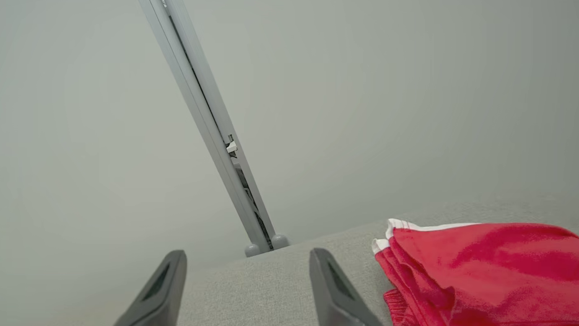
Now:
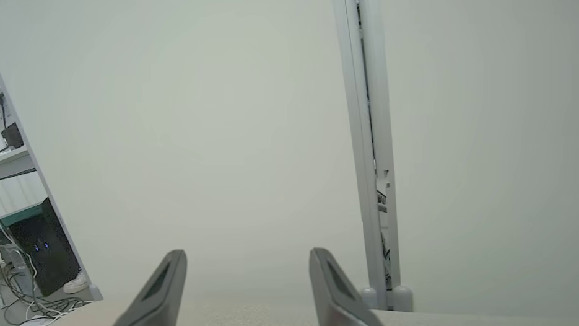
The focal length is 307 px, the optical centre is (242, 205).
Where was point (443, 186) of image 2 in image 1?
[279, 139]
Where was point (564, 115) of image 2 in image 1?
[348, 59]
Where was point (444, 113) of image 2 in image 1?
[260, 75]
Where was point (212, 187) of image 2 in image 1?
[79, 191]
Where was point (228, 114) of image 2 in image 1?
[71, 114]
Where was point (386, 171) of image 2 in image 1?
[230, 136]
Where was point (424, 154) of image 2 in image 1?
[256, 115]
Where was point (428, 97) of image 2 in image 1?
[243, 64]
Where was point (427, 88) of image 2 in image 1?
[240, 56]
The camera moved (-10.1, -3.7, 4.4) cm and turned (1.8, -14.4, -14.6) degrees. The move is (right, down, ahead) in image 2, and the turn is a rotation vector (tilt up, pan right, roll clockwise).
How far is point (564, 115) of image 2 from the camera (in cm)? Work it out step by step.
Match in image 1: (348, 59)
Lens distortion: too large to triangulate
Depth by eye ≈ 42.0 cm
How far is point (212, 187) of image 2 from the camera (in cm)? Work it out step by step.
Match in image 1: (79, 191)
Lens distortion: small
Corrected for the turn = (79, 191) rotated by (-1.8, 14.4, 14.6) degrees = (174, 174)
Disparity in x = 174 − 212 = -38 px
Pixels from centre = 174 − 242 = -68 px
Depth = (focal length × move right − pixels from centre × move ahead) ÷ disparity = (307 × (-10.1) − (-68) × 4.4) ÷ (-38) = (-3100.7 − (-299.2)) ÷ (-38) = -2801.5 ÷ (-38) = 73.7 cm
